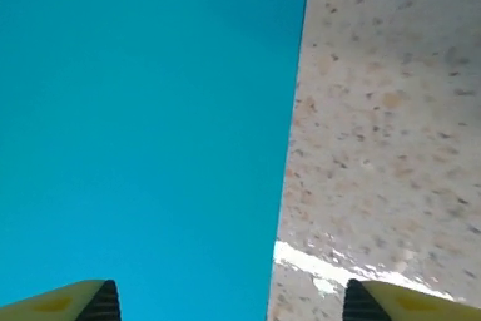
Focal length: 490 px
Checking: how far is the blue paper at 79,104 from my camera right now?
The camera is separated from the blue paper at 79,104 by 18.1 centimetres.
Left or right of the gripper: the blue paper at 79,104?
The side of the gripper that the blue paper at 79,104 is on is the left.
